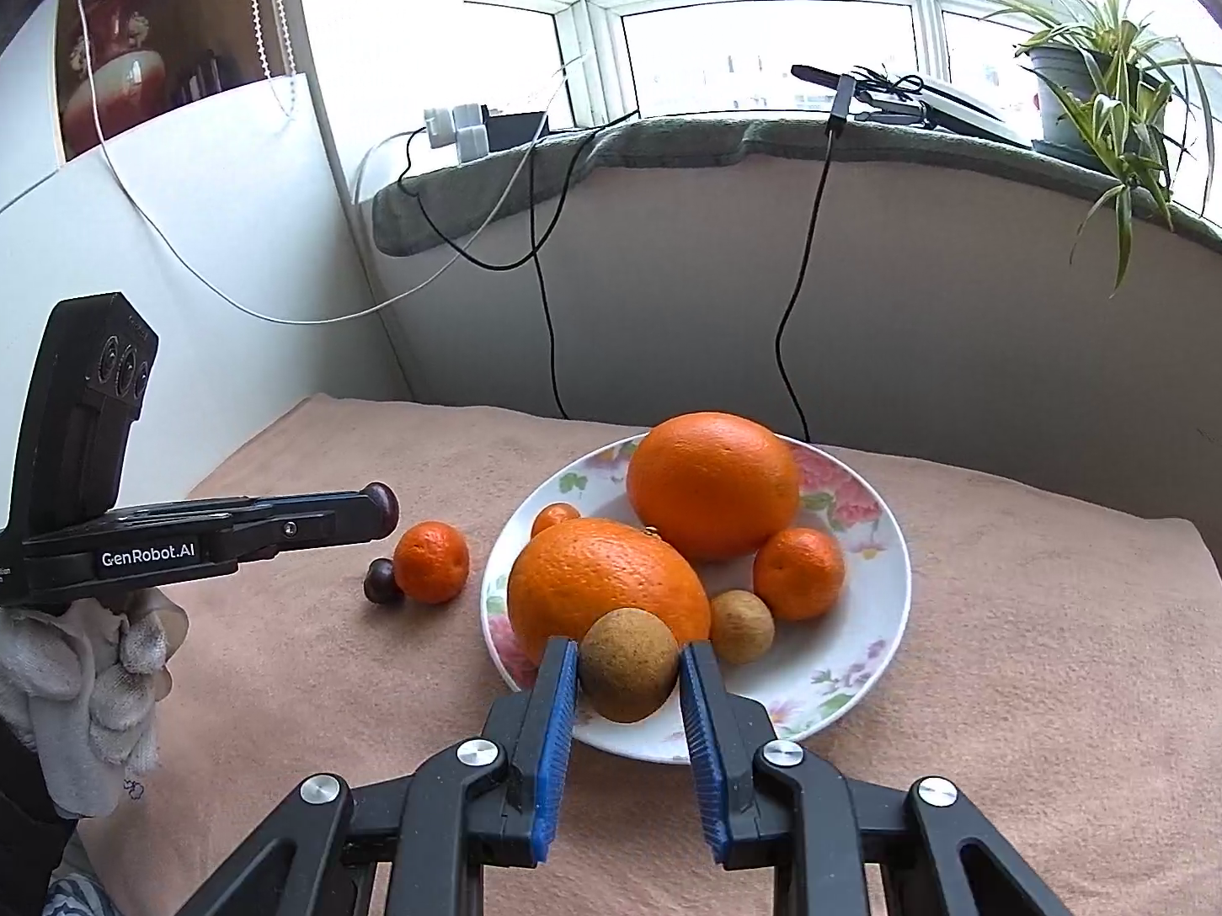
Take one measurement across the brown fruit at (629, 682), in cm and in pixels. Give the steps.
Real size: about 2.8 cm
Edge pixels: (629, 608), (629, 723)
Apparent size = 723 - 608 = 115 px
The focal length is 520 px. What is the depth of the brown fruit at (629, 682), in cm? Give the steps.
Distance = focal length * real size / apparent size = 520 * 2.8 / 115 = 12.7 cm
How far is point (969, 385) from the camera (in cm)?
34.3
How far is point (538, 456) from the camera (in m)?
0.33
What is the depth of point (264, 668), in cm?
23.6
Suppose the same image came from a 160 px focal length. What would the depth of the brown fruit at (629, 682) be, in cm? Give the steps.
Distance = focal length * real size / apparent size = 160 * 2.8 / 115 = 3.9 cm
